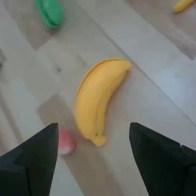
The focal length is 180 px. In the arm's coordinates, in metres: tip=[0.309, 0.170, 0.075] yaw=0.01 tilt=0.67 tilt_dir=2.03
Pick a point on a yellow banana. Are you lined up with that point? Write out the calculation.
Yellow banana: pixel (99, 98)
Spot straight below the gripper: (115, 135)
Error right in the image ≈ -0.011 m
Error up in the image ≈ 0.035 m
Image right, in the arm's axes = (cos(yaw), sin(yaw)) = (cos(0.01), sin(0.01)) = (1.000, 0.010)
Image up, in the arm's axes = (-sin(yaw), cos(yaw)) = (-0.010, 1.000)
Move = error right × image right + error up × image up = -0.011 × (1.000, 0.010) + 0.035 × (-0.010, 1.000) = (-0.011, 0.035) m
Goal = tip + move = (0.309, 0.170) + (-0.011, 0.035) = (0.298, 0.205) m
Length of the move = √((-0.011)² + 0.035²) = 0.037 m
Lined up (within 0.02 m)? 0.037 ≥ 0.02, so no
